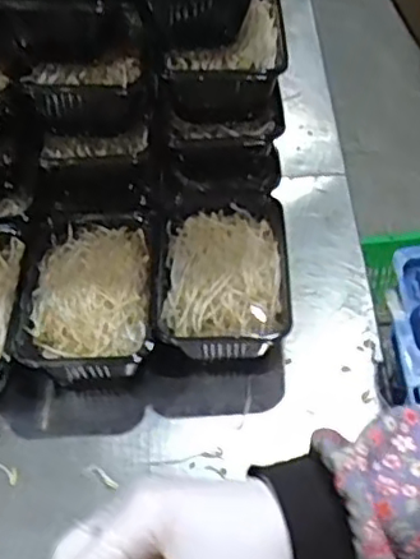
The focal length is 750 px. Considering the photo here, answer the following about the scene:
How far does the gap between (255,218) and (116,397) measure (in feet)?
0.73

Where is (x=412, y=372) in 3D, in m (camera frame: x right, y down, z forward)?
(0.161, 0.074, 0.587)

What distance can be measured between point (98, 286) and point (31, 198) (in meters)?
0.15

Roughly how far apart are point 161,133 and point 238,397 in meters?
0.27

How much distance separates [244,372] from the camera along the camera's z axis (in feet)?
2.27

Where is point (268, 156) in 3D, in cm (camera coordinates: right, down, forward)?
(6.1, -12.5, 79.1)

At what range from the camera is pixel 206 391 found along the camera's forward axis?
26.75 inches

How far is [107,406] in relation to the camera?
2.244 feet

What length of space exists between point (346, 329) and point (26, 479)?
32.9 centimetres

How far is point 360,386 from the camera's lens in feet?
2.22

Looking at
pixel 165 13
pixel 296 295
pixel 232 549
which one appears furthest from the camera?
pixel 296 295

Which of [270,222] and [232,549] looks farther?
[270,222]

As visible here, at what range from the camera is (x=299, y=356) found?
0.70 metres

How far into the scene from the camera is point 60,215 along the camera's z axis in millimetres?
754

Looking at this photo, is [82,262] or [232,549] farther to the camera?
[82,262]

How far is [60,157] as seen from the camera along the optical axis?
0.73 m

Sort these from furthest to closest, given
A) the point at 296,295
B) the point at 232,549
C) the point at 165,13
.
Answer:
the point at 296,295, the point at 165,13, the point at 232,549

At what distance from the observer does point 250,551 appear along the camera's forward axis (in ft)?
1.05

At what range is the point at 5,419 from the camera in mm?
676

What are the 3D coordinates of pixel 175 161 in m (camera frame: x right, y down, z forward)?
(-0.035, -0.118, 0.775)

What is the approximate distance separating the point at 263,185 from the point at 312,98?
22.9 cm

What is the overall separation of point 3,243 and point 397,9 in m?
2.09
